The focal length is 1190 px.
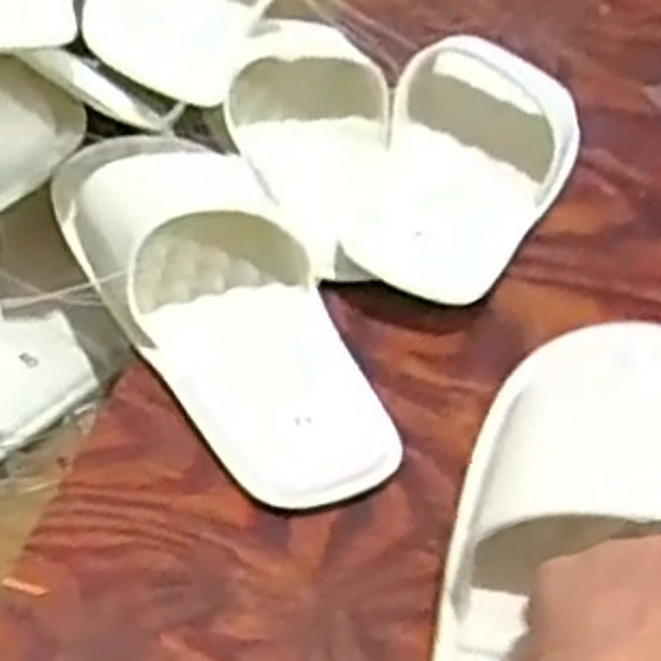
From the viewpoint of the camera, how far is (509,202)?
0.622m

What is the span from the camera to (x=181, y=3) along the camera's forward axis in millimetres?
640

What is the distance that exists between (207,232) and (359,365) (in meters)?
0.101

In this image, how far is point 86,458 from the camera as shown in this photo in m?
0.495

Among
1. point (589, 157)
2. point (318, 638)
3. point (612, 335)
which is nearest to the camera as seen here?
point (318, 638)

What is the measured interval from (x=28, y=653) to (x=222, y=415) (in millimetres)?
135

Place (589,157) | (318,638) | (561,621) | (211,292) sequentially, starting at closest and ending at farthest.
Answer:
(561,621) < (318,638) < (211,292) < (589,157)

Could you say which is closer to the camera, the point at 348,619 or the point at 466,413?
the point at 348,619

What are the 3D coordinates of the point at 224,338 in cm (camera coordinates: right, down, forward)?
(-4.8, 0.4, 53.7)

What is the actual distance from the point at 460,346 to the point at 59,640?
0.234 metres

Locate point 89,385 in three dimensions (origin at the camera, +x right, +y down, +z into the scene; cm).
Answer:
(-11.9, 2.7, 58.4)

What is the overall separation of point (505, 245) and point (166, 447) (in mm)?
206

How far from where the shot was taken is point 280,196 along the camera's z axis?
61.1 centimetres

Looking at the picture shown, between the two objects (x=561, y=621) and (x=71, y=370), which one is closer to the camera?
(x=561, y=621)

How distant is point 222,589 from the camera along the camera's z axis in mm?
452

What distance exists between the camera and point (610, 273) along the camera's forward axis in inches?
24.20

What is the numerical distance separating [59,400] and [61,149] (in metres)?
0.126

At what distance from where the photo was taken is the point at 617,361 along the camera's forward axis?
1.586ft

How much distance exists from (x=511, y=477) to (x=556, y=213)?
22.0cm

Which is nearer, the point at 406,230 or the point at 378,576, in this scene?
the point at 378,576

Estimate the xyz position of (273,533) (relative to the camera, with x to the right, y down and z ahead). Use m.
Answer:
(-0.023, 0.081, 0.473)

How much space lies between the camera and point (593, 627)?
0.359 metres

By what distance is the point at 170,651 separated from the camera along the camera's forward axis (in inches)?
16.88
